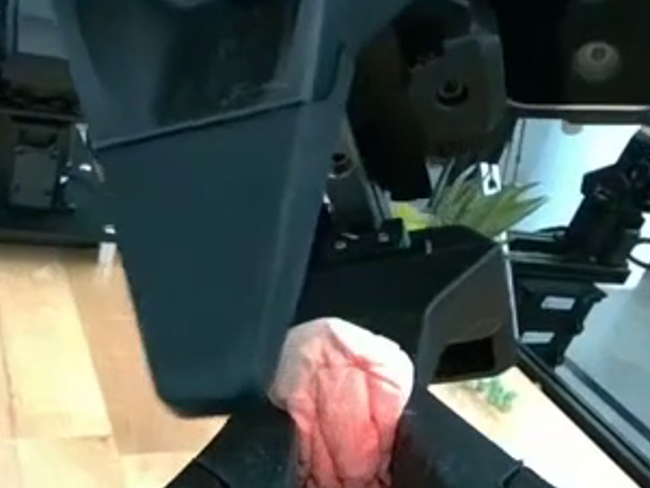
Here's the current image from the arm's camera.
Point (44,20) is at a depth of forty-two centimetres.
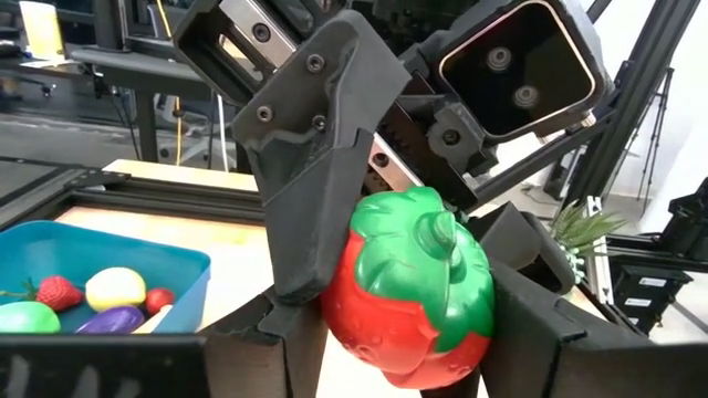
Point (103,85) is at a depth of eighty-two centimetres.
